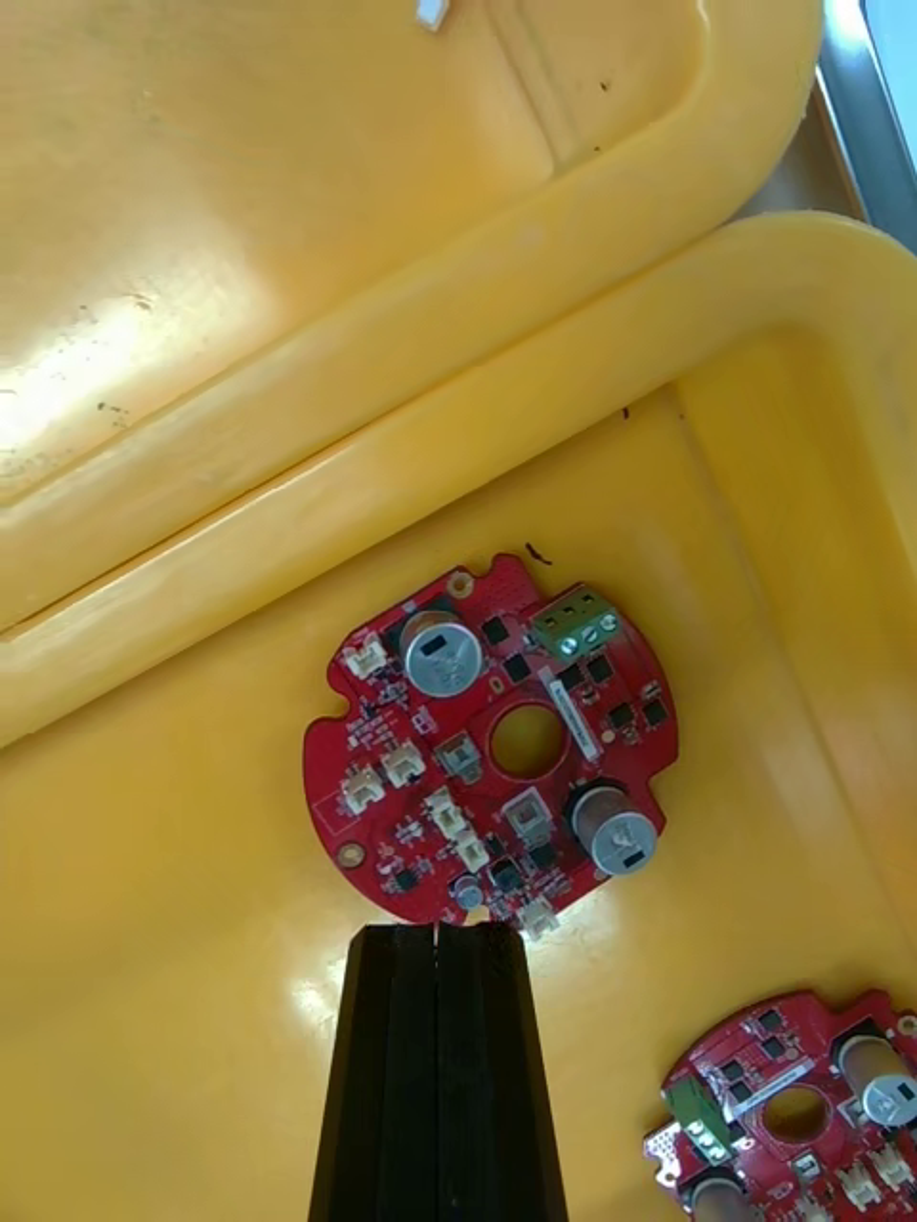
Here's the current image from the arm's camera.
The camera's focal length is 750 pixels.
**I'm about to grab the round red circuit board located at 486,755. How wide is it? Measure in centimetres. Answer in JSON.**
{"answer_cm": 9}

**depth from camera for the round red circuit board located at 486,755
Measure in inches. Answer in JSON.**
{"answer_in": 7}

